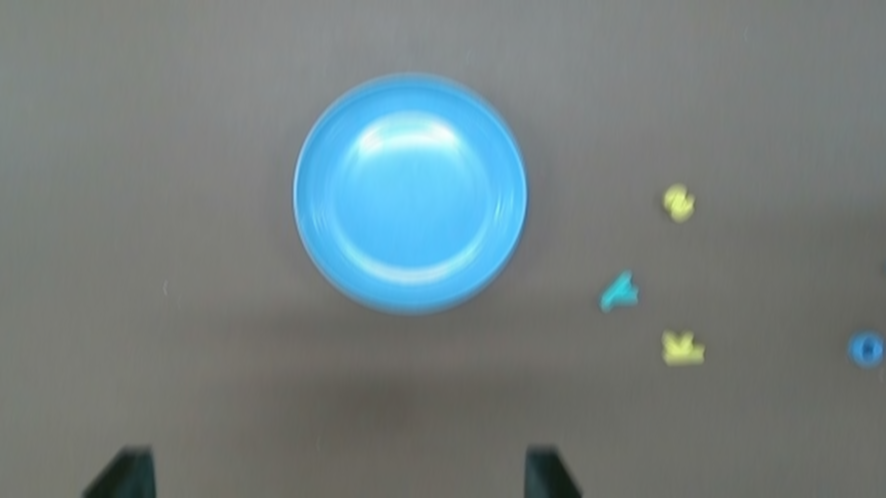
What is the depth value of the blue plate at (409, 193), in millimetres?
~552 millimeters
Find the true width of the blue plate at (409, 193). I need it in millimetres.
~198 millimeters
